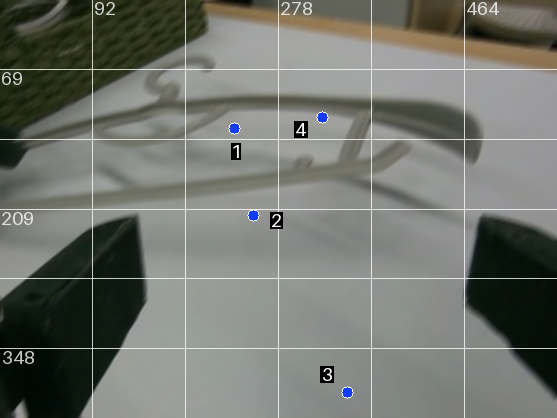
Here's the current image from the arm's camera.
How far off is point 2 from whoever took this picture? I'd estimate 260mm.
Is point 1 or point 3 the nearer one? Point 3 is the nearer one.
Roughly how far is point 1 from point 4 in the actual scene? I'd say 79mm.
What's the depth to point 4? Maybe 335mm.
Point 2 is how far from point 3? That's roughly 128mm.
